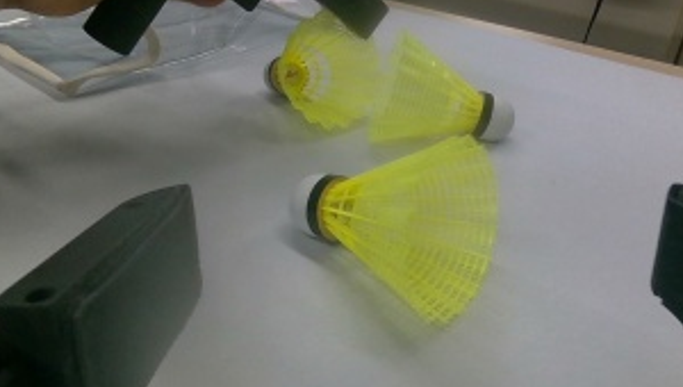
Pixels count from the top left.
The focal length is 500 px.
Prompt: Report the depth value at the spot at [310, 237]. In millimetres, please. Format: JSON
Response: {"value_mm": 214}

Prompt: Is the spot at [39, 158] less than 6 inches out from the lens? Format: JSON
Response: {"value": false}

